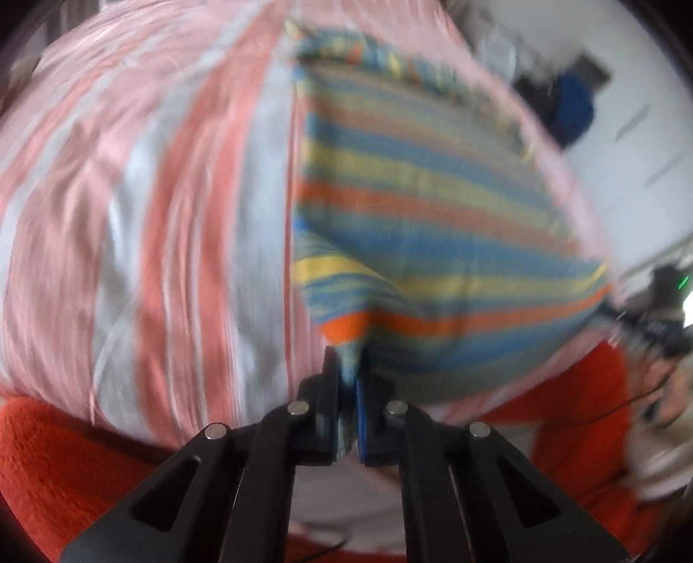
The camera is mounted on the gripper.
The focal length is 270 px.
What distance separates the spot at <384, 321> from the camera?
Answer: 13.9 cm
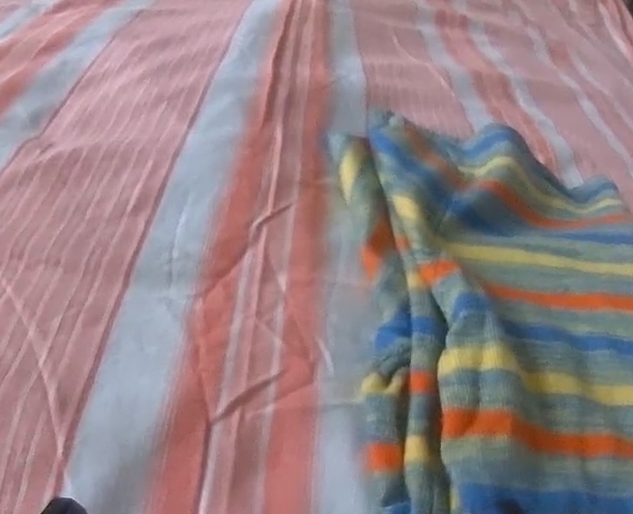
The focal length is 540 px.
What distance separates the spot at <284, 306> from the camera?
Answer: 22.2 cm
